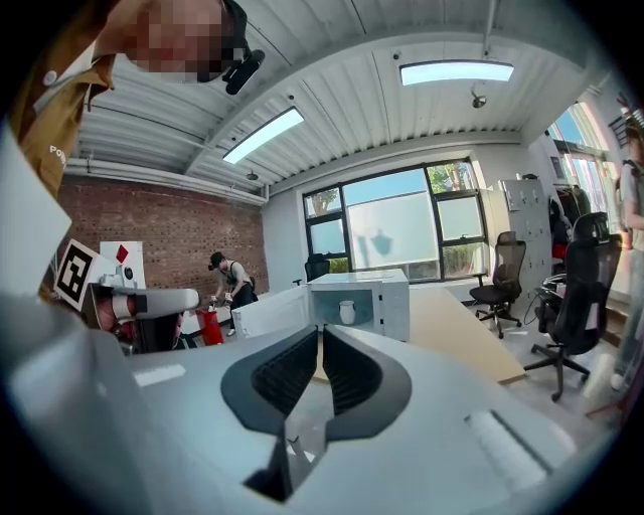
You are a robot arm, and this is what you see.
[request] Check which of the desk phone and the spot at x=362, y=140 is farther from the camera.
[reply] Can't see any desk phone.
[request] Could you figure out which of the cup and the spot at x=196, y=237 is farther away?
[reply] The spot at x=196, y=237.
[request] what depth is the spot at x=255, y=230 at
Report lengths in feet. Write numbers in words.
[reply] Eleven feet.
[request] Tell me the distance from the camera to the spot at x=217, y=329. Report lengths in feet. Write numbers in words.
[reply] Six feet.
